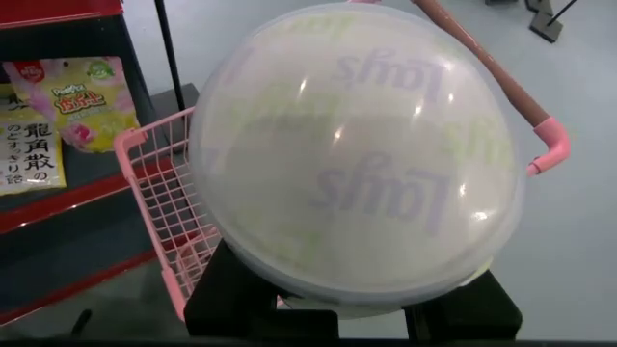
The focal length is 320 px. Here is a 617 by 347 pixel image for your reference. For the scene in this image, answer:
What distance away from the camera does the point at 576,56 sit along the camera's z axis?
232.3 centimetres

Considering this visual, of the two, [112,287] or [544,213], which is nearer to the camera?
[112,287]

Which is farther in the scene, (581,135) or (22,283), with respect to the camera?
(581,135)

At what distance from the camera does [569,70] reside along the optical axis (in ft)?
7.276

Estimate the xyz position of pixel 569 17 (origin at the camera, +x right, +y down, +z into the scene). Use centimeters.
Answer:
(216.0, -134.4, 257.2)

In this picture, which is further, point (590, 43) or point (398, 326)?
point (590, 43)

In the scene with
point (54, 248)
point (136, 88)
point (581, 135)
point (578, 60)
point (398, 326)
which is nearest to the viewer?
point (136, 88)

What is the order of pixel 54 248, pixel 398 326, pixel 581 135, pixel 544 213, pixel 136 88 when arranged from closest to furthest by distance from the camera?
pixel 136 88
pixel 54 248
pixel 398 326
pixel 544 213
pixel 581 135

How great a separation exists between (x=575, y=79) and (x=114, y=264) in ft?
9.539

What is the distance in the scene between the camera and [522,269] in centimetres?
125.4

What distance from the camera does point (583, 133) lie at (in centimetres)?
187.4

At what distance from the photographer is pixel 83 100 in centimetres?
57.4

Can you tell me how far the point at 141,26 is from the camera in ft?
5.066

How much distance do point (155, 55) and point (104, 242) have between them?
95.8 cm

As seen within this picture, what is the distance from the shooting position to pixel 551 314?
1.208 metres

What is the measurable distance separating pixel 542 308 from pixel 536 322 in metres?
0.057

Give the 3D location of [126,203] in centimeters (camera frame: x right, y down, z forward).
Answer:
(-58.1, 7.8, 101.5)

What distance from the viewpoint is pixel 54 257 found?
2.995ft

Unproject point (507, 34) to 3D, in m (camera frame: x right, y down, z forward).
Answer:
(1.454, -1.061, 2.260)

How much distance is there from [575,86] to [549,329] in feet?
5.882

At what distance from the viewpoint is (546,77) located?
212.7 centimetres

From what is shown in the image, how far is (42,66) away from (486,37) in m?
2.515

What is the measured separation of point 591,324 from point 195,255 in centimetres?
148.9
